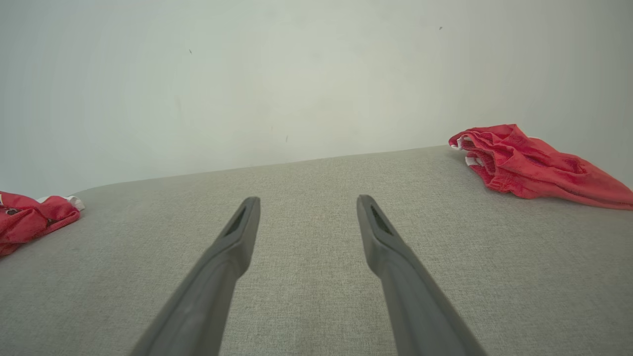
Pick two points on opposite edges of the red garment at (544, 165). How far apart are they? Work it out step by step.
Physical span ≈ 6.4 cm
Opposite edges: (528, 198), (554, 148)
Span in the image = √((554 - 528)² + (198 - 148)²) = 56 px
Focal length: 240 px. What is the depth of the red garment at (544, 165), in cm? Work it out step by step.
Distance from the camera = focal length · physical span / span in the image = 240 · 6.4 / 56 = 27.4 cm
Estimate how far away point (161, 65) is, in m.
0.587
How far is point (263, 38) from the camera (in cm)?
54.1
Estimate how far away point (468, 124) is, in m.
0.581
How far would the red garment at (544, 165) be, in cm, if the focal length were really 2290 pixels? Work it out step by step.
Distance from the camera = focal length · physical span / span in the image = 2290 · 6.4 / 56 = 261.7 cm
